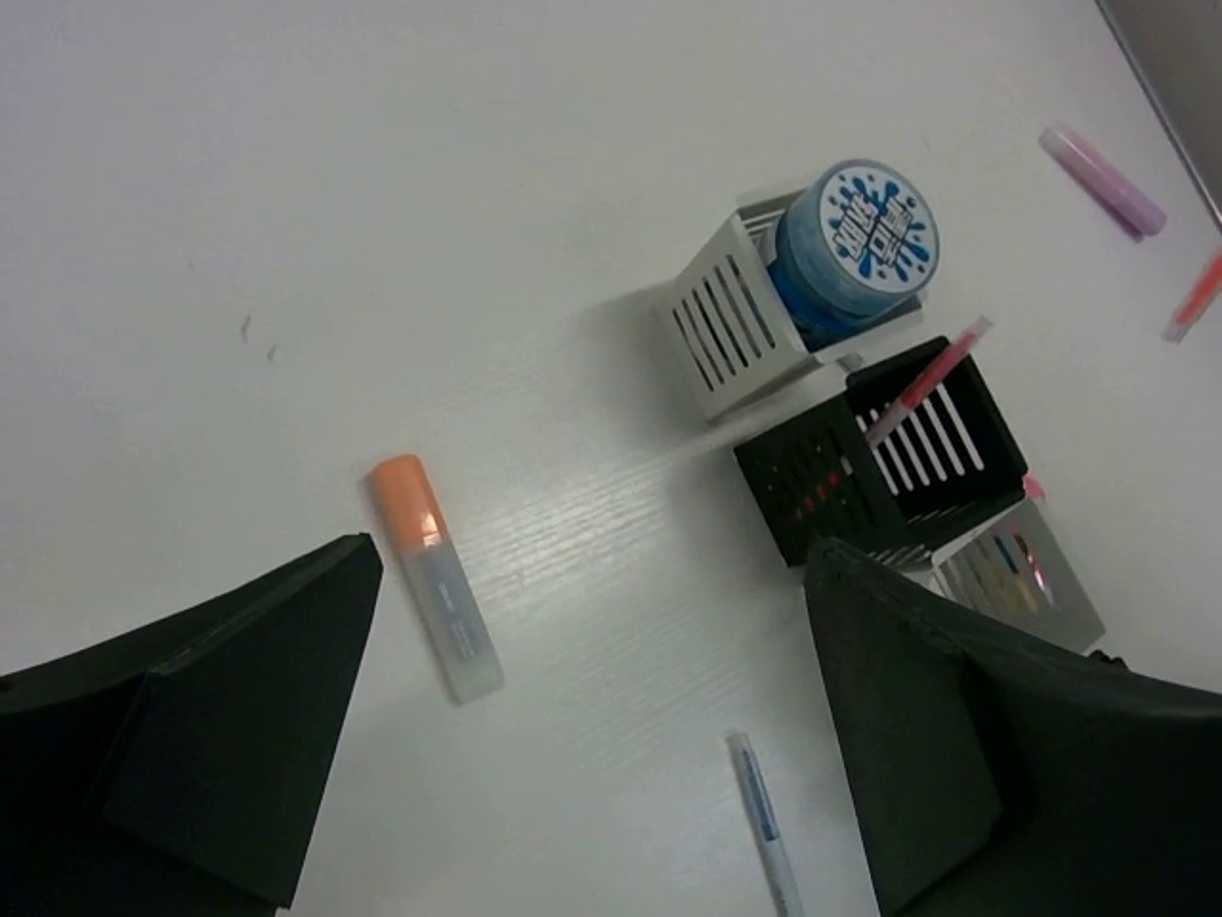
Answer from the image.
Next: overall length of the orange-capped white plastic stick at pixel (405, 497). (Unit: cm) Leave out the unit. 12
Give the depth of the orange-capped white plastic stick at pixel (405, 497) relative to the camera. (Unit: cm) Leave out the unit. 34
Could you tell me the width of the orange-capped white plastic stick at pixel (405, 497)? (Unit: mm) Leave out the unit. 24
